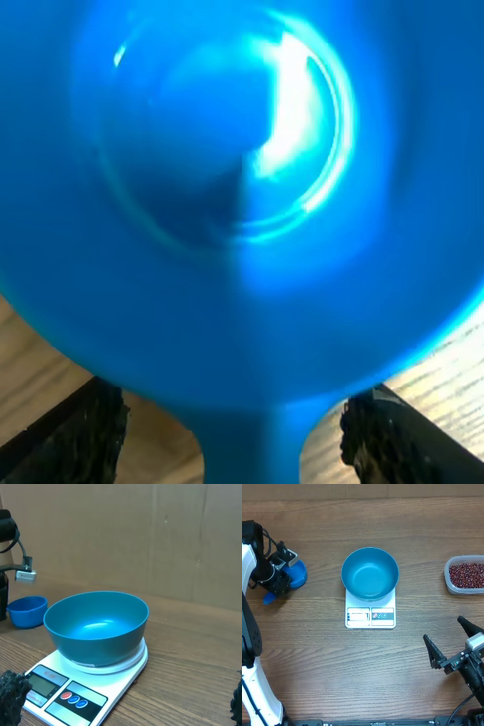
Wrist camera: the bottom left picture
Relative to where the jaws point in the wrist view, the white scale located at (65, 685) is 17.1 cm down.
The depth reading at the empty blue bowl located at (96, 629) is 42.2 cm.
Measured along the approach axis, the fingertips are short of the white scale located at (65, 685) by 16.9 cm.
